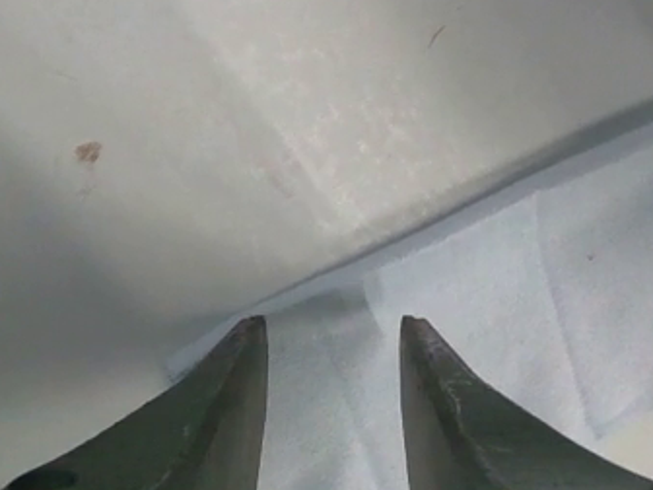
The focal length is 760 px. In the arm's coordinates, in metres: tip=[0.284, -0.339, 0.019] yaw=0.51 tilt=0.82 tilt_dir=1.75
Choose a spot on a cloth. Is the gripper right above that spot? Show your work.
Cloth: at (589, 286)
Where the gripper would land: (311, 308)
Offset right in the image: about 0.068 m
Offset up in the image: about 0.000 m
Image right, in the arm's axes = (cos(yaw), sin(yaw)) = (cos(0.51), sin(0.51)) = (0.873, 0.488)
Image up, in the arm's axes = (-sin(yaw), cos(yaw)) = (-0.488, 0.873)
Move = offset right * image right + offset up * image up = 0.068 * (0.873, 0.488) + 0.000 * (-0.488, 0.873) = (0.059, 0.033) m
New position = tip + move = (0.284, -0.339) + (0.059, 0.033) = (0.343, -0.306) m
Length of the move = sqrt(0.059^2 + 0.033^2) = 0.068 m
Lined up (within 0.02 m)? 0.068 >= 0.02, so no
